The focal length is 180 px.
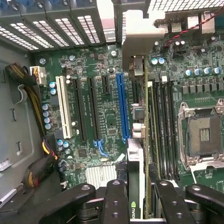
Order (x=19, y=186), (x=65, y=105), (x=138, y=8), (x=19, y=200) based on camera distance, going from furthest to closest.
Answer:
1. (x=65, y=105)
2. (x=19, y=186)
3. (x=19, y=200)
4. (x=138, y=8)

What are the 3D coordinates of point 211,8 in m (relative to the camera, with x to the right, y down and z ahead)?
(0.121, -0.126, 0.214)

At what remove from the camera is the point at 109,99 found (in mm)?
264

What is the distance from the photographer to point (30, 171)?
206mm

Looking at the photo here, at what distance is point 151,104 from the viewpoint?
0.847 feet

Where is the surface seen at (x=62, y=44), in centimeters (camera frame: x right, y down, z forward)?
(-6.3, -8.7, 24.0)

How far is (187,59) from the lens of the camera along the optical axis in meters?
0.254

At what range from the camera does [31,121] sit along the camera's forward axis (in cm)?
25.0

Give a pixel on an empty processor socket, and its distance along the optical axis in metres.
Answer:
(204, 136), 0.260 metres

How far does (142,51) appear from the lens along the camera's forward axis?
12.2 centimetres

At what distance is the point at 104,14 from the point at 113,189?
0.483 feet

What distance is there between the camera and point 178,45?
0.808 ft

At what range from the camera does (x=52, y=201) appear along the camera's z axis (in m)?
0.088

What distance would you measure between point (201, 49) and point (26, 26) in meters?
0.211

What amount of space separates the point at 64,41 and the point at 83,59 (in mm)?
39

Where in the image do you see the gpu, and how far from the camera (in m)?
(135, 158), 0.130 m

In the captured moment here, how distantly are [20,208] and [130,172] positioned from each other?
111 mm

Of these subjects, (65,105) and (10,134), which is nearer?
(10,134)

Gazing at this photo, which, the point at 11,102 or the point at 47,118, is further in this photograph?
the point at 47,118
